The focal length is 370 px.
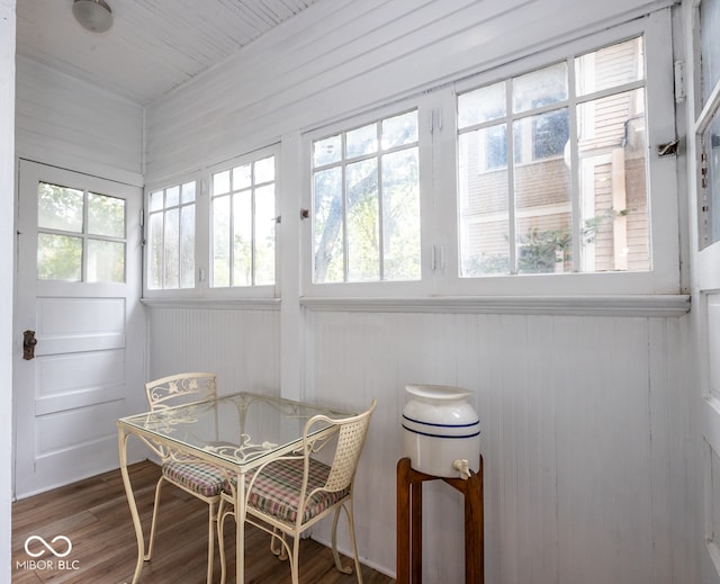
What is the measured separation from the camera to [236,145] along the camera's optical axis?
2.36m

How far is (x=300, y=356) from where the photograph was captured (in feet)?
6.62

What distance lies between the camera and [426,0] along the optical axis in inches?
63.1

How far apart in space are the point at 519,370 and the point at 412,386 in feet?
1.37

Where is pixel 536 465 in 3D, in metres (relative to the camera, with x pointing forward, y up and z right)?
(1.38, -0.65, 0.66)

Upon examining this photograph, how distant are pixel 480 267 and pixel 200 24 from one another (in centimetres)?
213

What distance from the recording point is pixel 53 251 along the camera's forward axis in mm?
2561

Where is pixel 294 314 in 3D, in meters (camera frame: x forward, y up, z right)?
(2.04, -0.12, -0.36)

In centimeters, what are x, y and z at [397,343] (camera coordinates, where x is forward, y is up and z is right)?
(172, -24, 18)

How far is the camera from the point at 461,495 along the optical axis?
5.02 ft

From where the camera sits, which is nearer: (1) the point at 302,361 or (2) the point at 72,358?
(1) the point at 302,361

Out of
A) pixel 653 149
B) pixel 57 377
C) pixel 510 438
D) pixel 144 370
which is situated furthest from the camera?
pixel 144 370

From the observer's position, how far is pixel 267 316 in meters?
2.23

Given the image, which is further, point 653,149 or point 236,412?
point 236,412

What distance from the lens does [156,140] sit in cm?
294

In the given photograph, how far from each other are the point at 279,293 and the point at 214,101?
4.79 feet

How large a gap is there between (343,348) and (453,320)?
610 mm

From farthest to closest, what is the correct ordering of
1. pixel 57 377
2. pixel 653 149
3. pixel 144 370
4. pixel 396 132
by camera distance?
pixel 144 370 → pixel 57 377 → pixel 396 132 → pixel 653 149

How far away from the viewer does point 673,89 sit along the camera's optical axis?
1.16 meters

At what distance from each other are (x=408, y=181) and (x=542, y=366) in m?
0.96

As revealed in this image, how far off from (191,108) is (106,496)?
107 inches

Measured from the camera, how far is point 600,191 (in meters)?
1.30

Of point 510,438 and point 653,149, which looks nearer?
point 653,149
